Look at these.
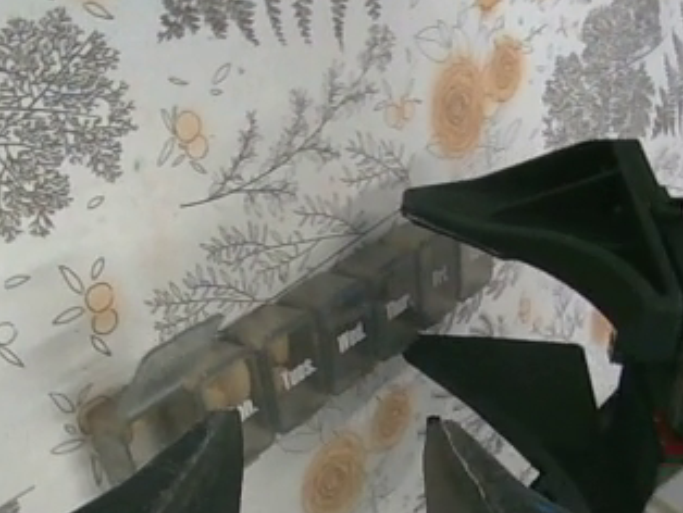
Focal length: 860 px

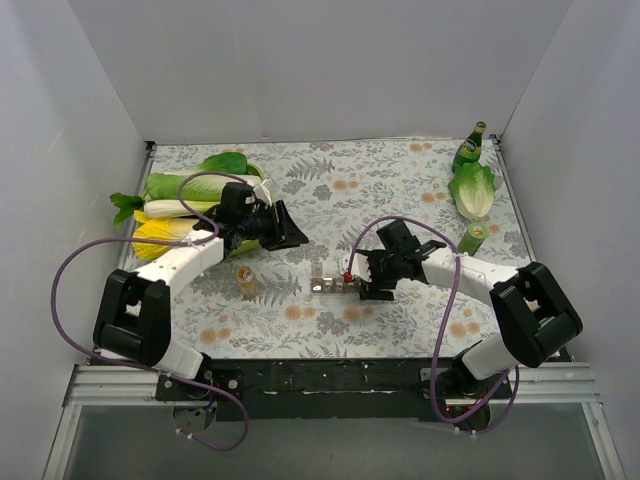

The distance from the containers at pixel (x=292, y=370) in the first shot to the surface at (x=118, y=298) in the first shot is 6.5cm.
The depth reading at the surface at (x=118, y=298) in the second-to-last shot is 26.1cm.
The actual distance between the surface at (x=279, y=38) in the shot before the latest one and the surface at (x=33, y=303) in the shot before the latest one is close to 12.4cm.
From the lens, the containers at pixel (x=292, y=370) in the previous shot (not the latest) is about 29.2cm away.
